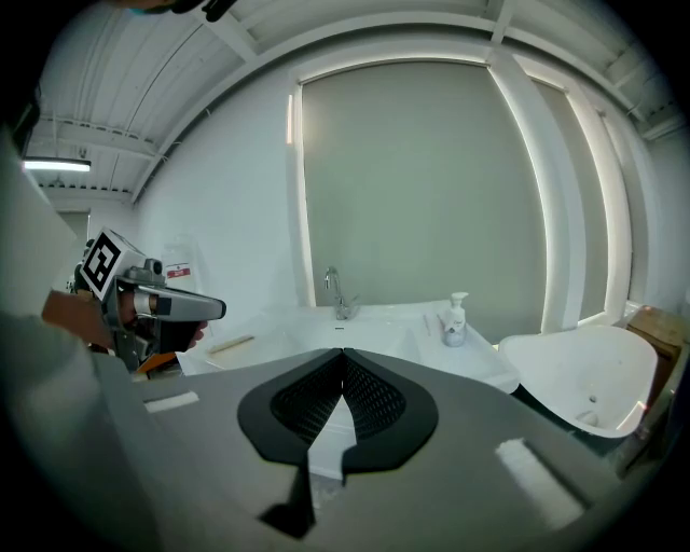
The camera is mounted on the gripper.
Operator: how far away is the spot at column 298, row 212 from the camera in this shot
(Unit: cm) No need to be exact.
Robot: 92
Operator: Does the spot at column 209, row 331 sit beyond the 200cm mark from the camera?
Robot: no
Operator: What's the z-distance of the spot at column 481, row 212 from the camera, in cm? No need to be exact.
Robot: 72
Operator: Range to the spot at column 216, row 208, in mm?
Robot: 974
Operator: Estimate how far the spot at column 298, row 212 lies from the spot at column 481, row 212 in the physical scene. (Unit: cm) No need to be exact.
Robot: 105
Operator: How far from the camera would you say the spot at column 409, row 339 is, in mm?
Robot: 574
